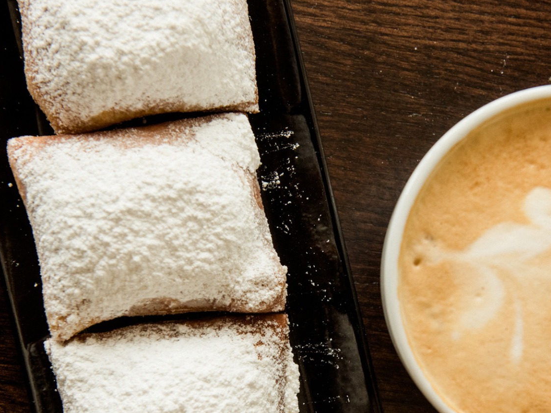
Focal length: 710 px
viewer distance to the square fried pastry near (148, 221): 19.4 cm
